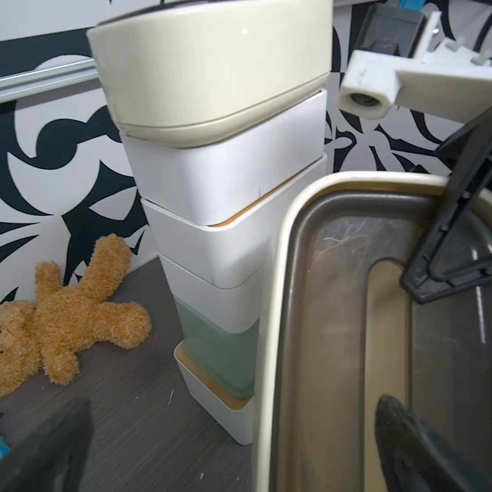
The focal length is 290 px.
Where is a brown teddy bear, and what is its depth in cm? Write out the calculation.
Position in the image: (23, 334)
Edge pixels: (35, 269), (78, 372)
Apparent span = sqrt((78 - 35)^2 + (372 - 269)^2) = 112 px
True span: about 20.2 cm
Distance from the camera = focal length * true span / apparent span = 290 * 20.2 / 112 = 52.3 cm
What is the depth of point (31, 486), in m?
0.068
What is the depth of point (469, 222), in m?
0.147
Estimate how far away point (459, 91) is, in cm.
15.0
